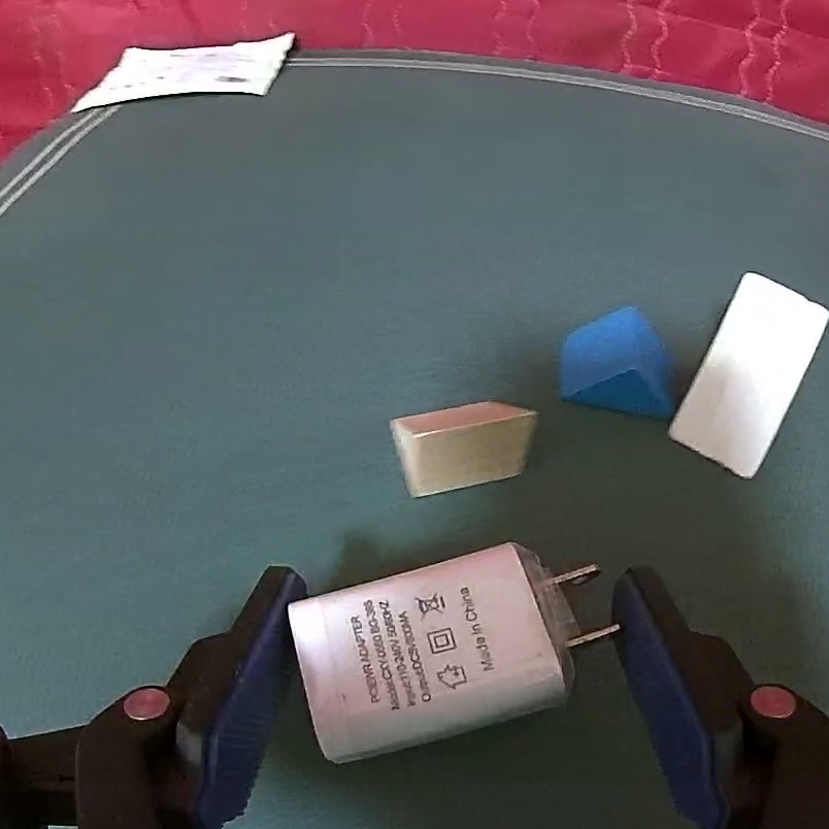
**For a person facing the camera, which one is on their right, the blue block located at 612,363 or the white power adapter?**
the white power adapter

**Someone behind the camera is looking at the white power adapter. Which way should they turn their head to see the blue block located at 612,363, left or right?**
right

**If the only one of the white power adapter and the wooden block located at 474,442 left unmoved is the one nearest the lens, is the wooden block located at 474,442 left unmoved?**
no

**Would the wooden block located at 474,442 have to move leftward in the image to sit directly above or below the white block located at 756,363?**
no

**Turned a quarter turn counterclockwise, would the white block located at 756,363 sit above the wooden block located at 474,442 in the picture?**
yes

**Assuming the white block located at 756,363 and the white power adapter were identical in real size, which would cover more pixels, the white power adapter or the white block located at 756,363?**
the white power adapter

